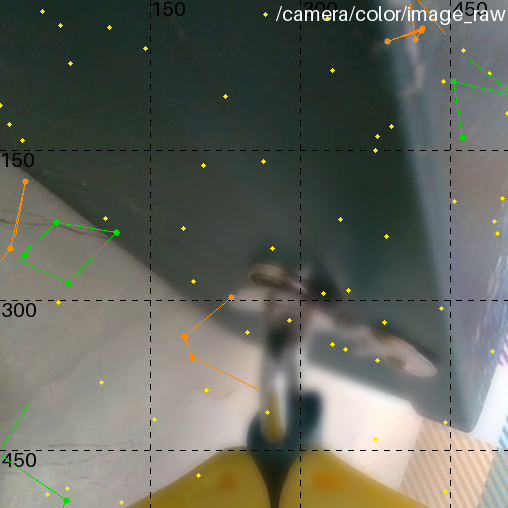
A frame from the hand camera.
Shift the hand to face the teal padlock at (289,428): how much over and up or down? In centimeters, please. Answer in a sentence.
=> It needs 0.2cm right and 0.9cm up.
